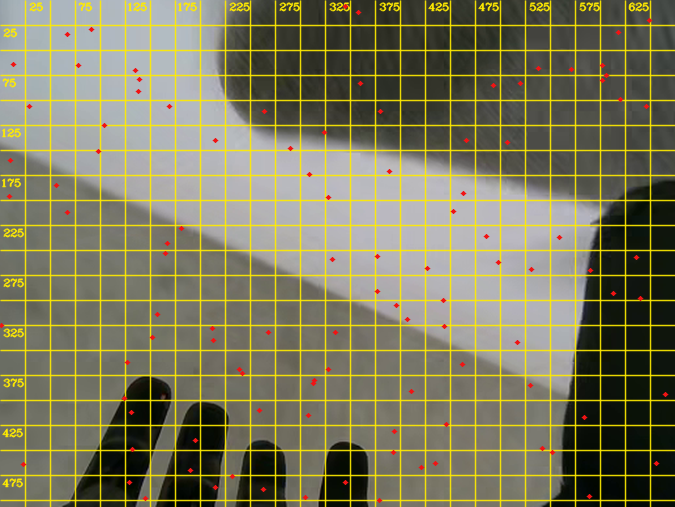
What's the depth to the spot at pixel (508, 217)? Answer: ~377 mm
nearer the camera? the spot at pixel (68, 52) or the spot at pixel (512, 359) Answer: the spot at pixel (68, 52)
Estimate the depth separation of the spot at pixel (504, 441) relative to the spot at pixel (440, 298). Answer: ~210 mm
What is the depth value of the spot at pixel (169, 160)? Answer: ~480 mm
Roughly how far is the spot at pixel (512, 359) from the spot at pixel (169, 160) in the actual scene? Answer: ~567 mm
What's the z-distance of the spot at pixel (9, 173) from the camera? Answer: ~595 mm
